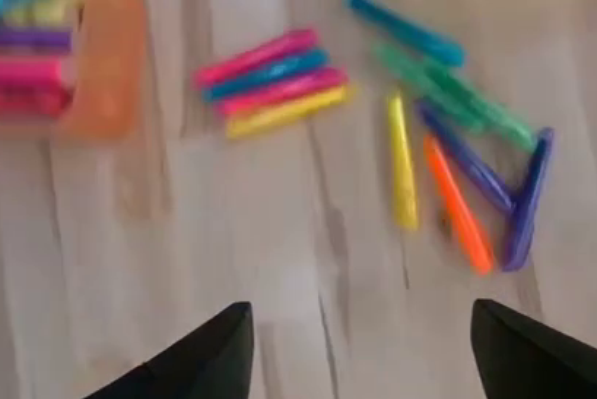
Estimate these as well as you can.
To bring the slim purple marker at (x=526, y=203) toward the pink marker at (x=298, y=38), should the gripper drag it leftward in the image? -> yes
To push the orange bin at (x=101, y=116) off the farther of the photo's left and right edges, which side of it do I poke, left or right? -> left
Which would survive longer if the image were gradually cropped from the left: the orange marker at (x=478, y=246) or the pink marker at (x=298, y=38)? -> the orange marker
If a right-to-left scan line sweeps across the photo, does it pass the gripper after or before the slim purple marker at (x=526, y=203)? -> after
As the wrist camera sees it, which direction, left or right, brings the gripper toward contact with the orange marker at (x=478, y=246)? -> right
Taking max over x of the image's centre point and the orange bin at (x=101, y=116), which would be picked, the object or the centre? -> the centre
